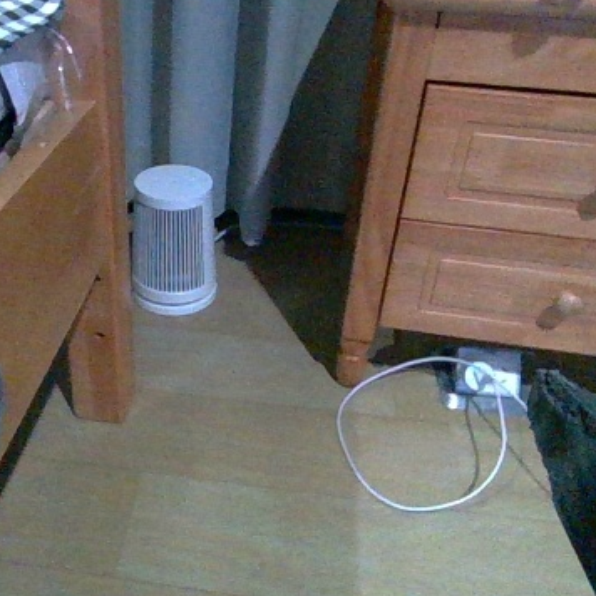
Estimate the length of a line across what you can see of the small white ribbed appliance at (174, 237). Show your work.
True size: about 22.2 cm
Opposite edges: (174, 164), (174, 315)
Apparent size = 315 - 164 = 151 px
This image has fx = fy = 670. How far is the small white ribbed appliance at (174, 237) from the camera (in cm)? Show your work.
Distance = focal length * true size / apparent size = 670 * 22.2 / 151 = 98.5 cm
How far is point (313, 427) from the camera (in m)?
0.82
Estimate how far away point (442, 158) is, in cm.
66.5
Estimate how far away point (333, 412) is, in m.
0.84
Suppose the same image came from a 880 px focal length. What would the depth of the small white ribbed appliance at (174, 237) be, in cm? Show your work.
Distance = focal length * true size / apparent size = 880 * 22.2 / 151 = 129.4 cm
